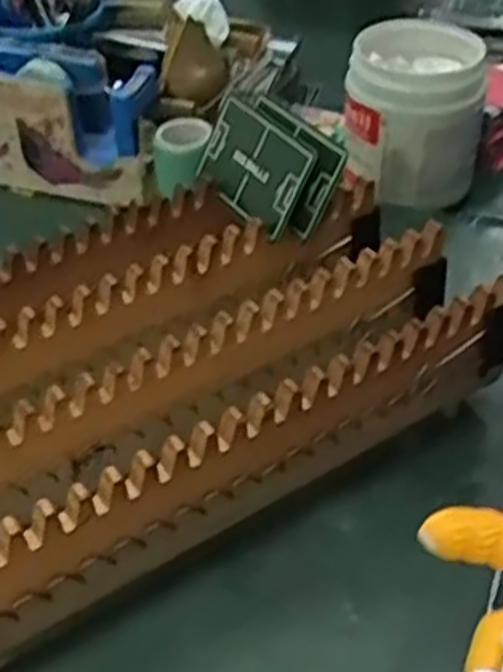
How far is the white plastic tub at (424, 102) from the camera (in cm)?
65.5
